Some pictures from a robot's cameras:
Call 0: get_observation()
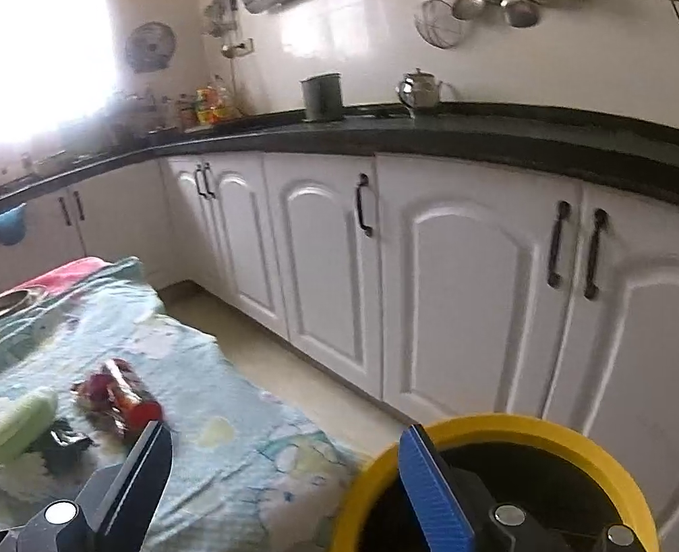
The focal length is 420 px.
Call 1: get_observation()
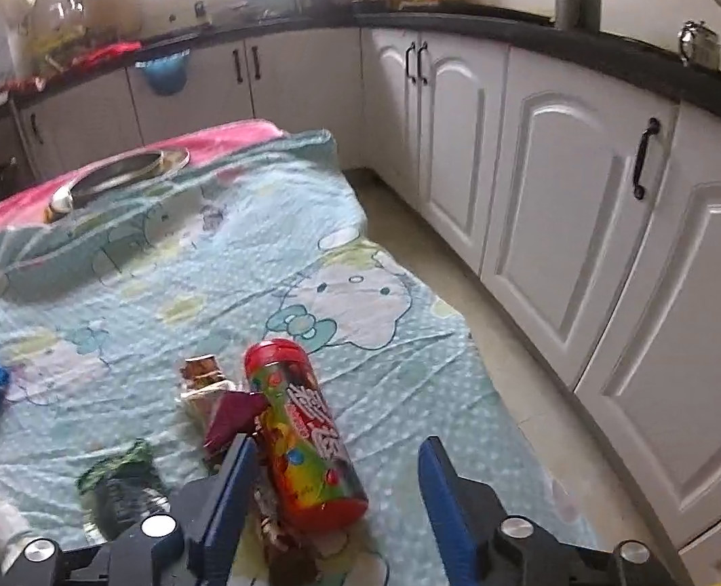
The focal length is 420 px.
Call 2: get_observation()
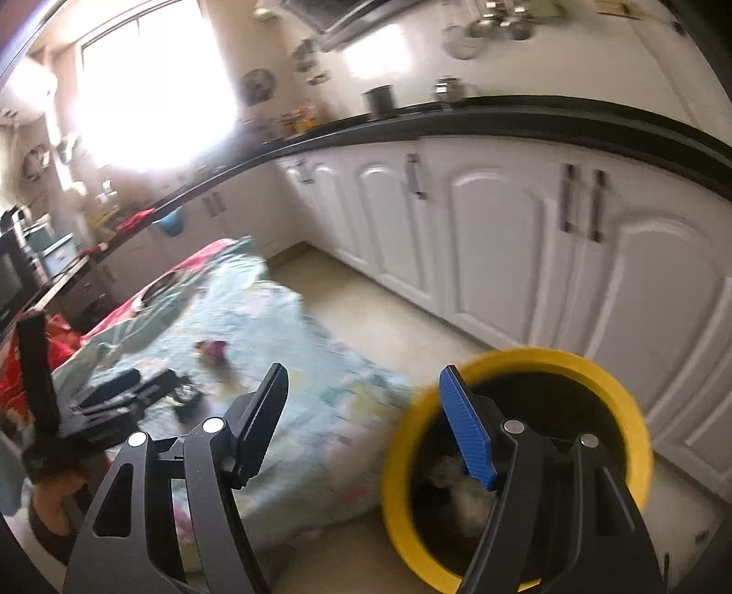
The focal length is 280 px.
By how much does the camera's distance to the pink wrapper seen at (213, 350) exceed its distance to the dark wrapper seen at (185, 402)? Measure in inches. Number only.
2.2
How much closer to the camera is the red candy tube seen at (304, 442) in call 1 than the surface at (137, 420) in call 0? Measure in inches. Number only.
5.7
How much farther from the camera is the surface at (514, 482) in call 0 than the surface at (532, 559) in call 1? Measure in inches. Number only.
11.3
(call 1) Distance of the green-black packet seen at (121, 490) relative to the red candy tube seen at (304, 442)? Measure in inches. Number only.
3.3
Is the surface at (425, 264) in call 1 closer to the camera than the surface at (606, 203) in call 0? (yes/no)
No
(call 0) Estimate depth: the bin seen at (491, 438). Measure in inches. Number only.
14.0
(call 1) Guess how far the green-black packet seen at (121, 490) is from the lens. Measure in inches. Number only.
5.6
